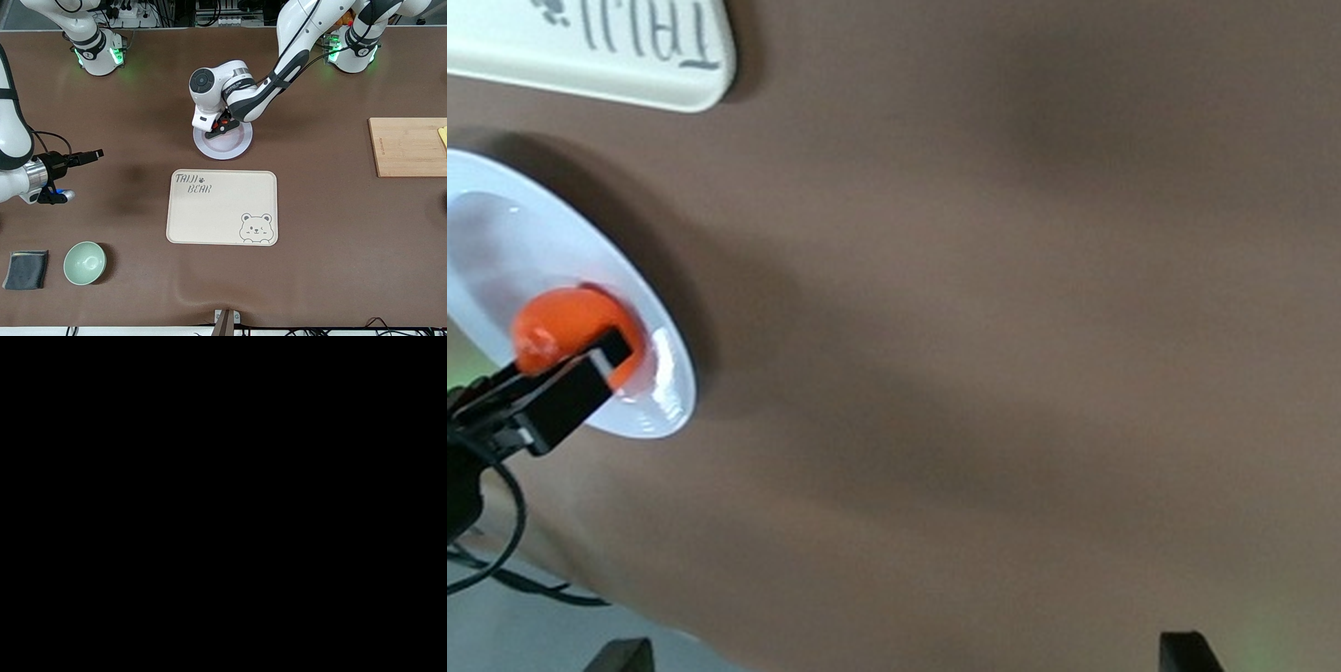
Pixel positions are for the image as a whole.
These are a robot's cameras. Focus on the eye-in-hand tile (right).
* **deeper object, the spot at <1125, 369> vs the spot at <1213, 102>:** The spot at <1125, 369>.
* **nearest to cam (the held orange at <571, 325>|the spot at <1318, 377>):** The spot at <1318, 377>.
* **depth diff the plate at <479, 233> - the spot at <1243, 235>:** 23.3 centimetres.
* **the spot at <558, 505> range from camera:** 86.5 centimetres.
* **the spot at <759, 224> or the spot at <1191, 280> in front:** The spot at <1191, 280>.
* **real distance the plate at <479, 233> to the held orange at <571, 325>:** 9.1 centimetres.
